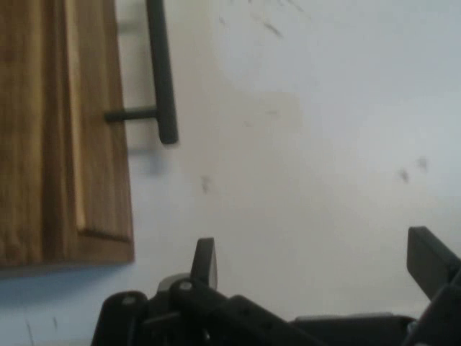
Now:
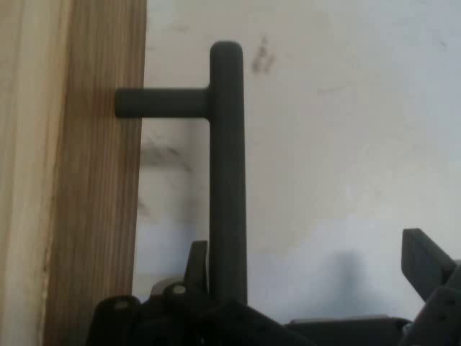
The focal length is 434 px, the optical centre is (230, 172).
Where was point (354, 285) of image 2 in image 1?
[409, 58]
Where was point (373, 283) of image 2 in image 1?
[420, 56]
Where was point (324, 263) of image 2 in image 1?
[391, 50]
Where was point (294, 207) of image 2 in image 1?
[369, 24]
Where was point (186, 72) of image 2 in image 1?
out of view
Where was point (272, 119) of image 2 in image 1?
out of view
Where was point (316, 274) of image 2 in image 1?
[387, 56]
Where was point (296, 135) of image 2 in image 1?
out of view
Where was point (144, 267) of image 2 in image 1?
[288, 65]
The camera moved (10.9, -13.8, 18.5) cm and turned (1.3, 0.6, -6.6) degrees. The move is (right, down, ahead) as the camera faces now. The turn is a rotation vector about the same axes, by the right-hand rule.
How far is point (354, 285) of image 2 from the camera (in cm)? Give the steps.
In image 1: (409, 58)
Lens distortion: small
With the camera's turn undone = (409, 58) rotated by (-1.3, -0.6, 6.6) degrees = (414, 90)
Shift in y = 90 - 285 = -195 px
Pixels from centre = 90 - 172 = -82 px
Depth = (focal length * move down - pixels from centre * move ahead) / shift = (434 * (-13.8) - (-82) * 18.5) / (-195) = (-5989.2 - (-1517)) / (-195) = -4472.2 / (-195) = 22.9 cm
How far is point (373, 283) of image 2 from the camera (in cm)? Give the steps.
In image 1: (420, 56)
Lens distortion: small
With the camera's turn undone = (420, 56) rotated by (-1.3, -0.6, 6.6) degrees = (425, 89)
Shift in y = 89 - 283 = -194 px
Pixels from centre = 89 - 172 = -83 px
Depth = (focal length * move down - pixels from centre * move ahead) / shift = (434 * (-13.8) - (-83) * 18.5) / (-194) = (-5989.2 - (-1535.5)) / (-194) = -4453.7 / (-194) = 23.0 cm
